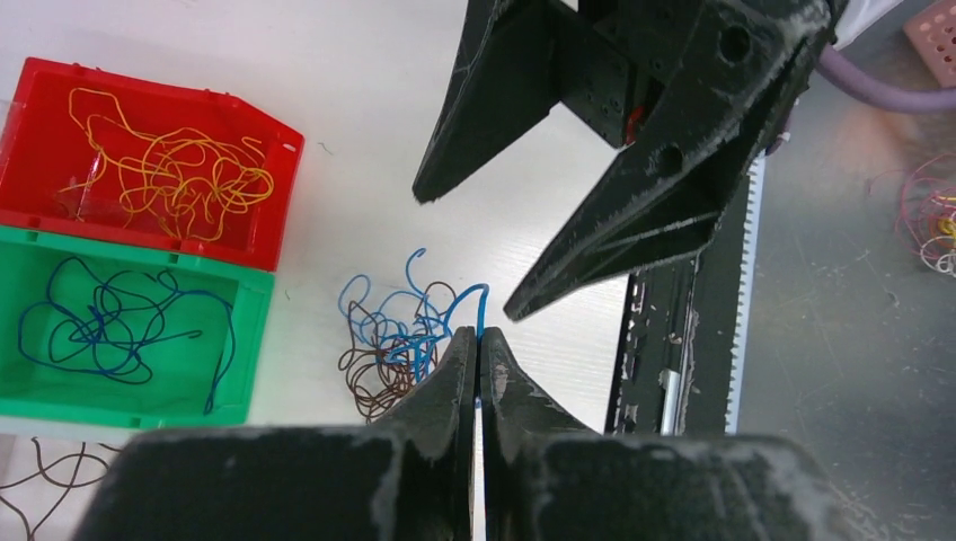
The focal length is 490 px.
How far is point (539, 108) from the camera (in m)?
0.21
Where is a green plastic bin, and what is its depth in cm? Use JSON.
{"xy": [44, 393], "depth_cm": 33.6}
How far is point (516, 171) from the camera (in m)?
0.47
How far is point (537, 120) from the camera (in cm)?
21.7
